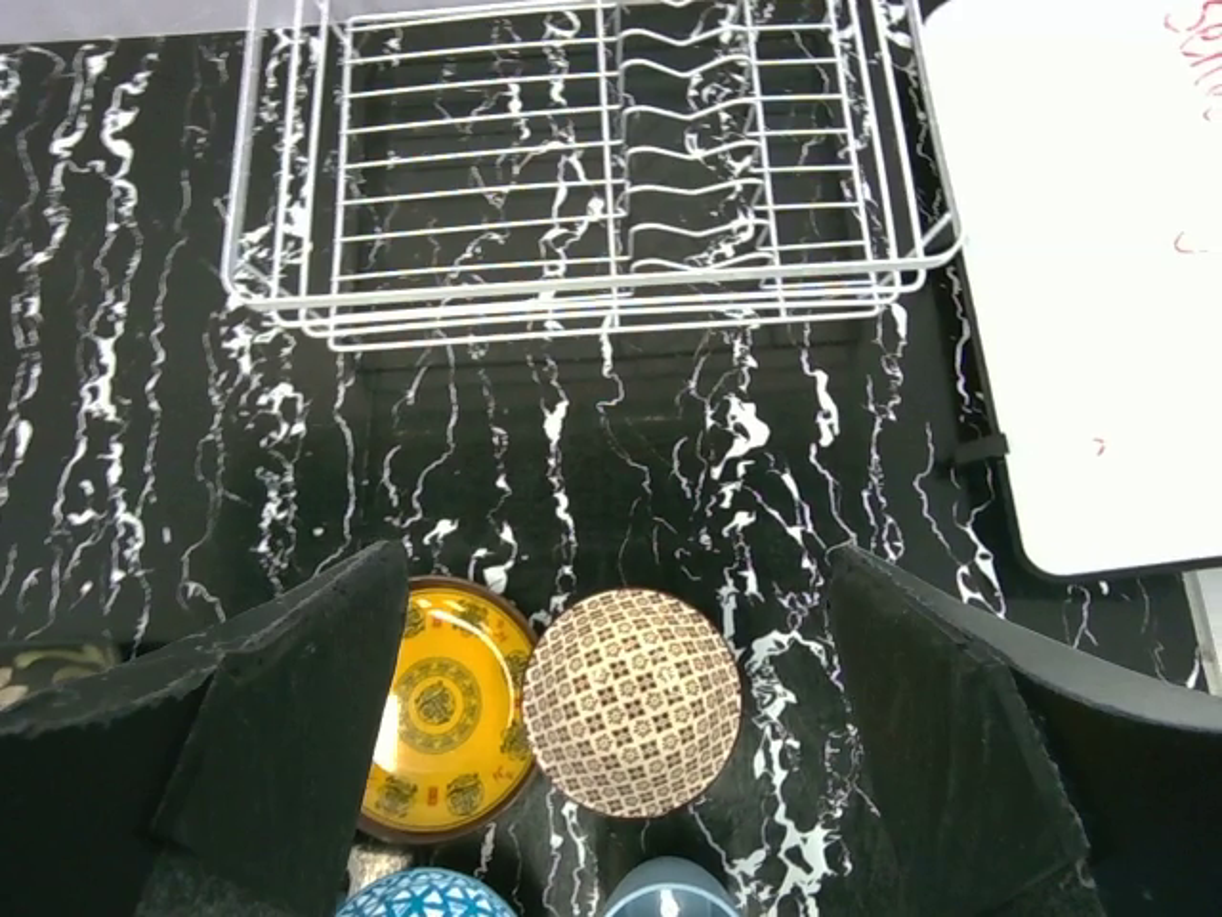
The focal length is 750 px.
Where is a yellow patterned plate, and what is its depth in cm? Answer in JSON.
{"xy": [451, 755], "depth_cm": 44.0}
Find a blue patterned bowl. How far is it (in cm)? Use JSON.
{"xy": [443, 889], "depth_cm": 37.0}
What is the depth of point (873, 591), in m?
0.122
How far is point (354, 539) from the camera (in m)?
0.482
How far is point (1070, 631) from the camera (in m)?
0.447
